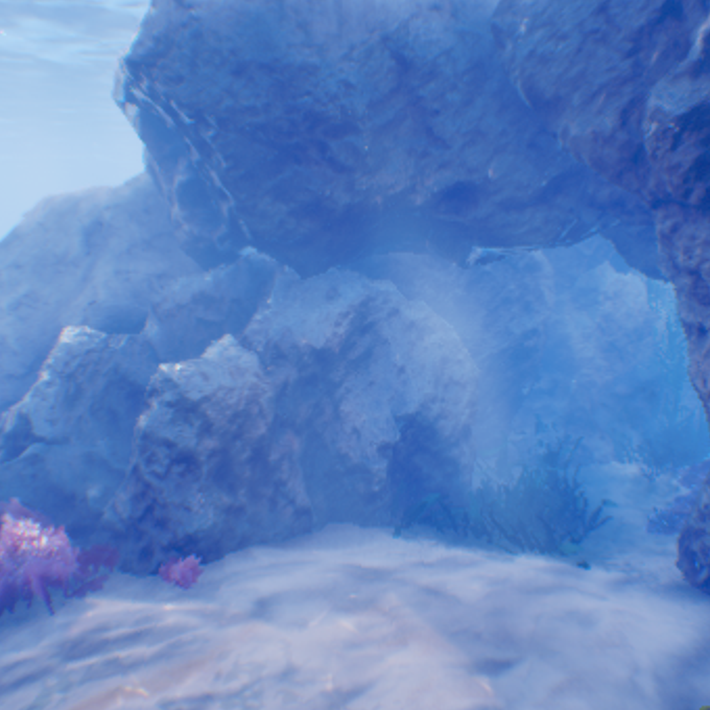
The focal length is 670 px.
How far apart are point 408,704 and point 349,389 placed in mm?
5648

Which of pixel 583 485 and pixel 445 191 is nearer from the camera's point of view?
pixel 445 191

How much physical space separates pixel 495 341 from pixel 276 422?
542cm

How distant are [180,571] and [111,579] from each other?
2.89 ft

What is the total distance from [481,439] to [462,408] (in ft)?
9.98

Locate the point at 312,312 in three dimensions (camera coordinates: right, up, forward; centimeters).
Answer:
(-60, 65, 1009)

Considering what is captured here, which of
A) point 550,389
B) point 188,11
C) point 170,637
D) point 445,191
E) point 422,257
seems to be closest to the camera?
point 170,637

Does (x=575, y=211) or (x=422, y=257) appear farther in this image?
(x=422, y=257)

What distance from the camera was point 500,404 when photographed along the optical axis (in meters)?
14.0

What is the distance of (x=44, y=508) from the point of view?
8688mm

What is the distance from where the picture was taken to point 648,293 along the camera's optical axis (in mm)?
16398

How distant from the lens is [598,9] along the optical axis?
7.15 metres

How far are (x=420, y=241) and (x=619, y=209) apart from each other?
3049 mm

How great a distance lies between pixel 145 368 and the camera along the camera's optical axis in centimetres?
992

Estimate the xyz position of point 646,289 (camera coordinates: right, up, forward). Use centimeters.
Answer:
(774, 175, 1708)

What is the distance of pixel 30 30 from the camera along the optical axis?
24474 millimetres

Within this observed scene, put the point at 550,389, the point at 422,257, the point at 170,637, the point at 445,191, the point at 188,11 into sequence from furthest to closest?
the point at 550,389
the point at 422,257
the point at 445,191
the point at 188,11
the point at 170,637

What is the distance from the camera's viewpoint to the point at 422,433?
1068cm

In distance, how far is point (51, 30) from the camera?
2456 cm

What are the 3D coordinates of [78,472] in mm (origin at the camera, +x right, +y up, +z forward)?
(-3532, -1516, 8958)

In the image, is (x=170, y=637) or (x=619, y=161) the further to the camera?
(x=619, y=161)

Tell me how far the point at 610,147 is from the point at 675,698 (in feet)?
18.4

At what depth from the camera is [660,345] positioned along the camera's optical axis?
55.6 ft
